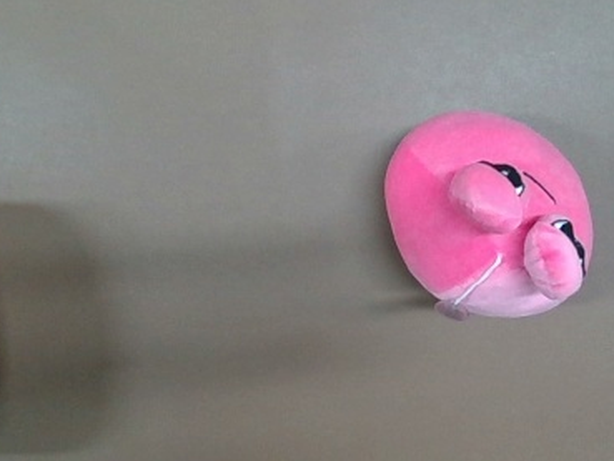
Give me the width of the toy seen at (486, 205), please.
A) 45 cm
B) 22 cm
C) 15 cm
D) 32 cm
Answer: C
